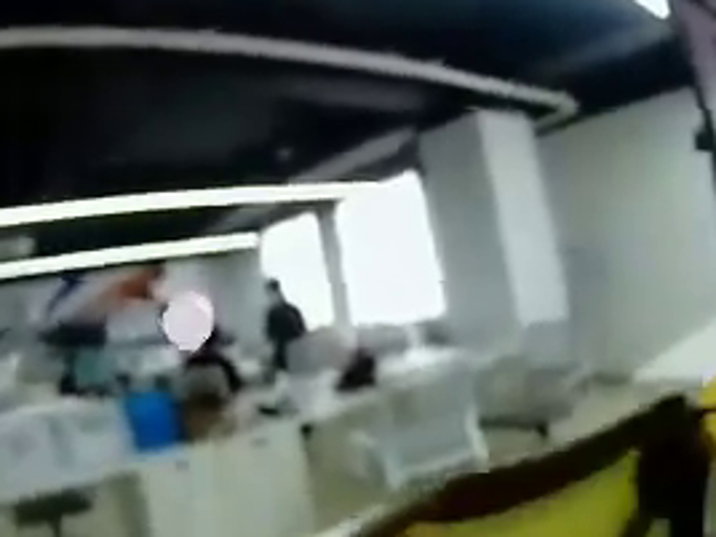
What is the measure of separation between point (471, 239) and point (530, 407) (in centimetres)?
172.8

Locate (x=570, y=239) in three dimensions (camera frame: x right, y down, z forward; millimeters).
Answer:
(2097, -310, 5355)

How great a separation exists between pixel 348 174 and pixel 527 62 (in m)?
2.636

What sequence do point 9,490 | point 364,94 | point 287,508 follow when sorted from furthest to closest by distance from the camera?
point 364,94 → point 287,508 → point 9,490

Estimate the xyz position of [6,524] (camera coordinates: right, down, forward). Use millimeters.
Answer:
(-1925, 1377, 2444)

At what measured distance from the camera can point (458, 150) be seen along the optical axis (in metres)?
4.739

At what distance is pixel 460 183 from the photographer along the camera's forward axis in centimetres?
477.6

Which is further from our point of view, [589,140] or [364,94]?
[589,140]

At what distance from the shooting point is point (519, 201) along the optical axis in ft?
15.379

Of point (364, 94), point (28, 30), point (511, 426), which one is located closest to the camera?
point (28, 30)

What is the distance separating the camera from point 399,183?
20.363ft

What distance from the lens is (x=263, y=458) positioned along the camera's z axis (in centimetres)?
250.4

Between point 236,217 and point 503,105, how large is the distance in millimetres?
3442

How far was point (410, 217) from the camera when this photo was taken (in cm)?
616.7

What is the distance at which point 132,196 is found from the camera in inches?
205.11

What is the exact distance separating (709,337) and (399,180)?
4107 mm

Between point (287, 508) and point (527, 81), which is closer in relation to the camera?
point (287, 508)

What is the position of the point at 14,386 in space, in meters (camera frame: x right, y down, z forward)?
(-3.532, 1.163, 4.998)

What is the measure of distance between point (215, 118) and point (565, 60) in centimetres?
278.7

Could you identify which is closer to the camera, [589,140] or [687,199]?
[687,199]

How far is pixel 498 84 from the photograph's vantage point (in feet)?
13.752

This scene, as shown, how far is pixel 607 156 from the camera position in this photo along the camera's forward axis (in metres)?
4.944

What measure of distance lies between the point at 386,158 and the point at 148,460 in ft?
15.185
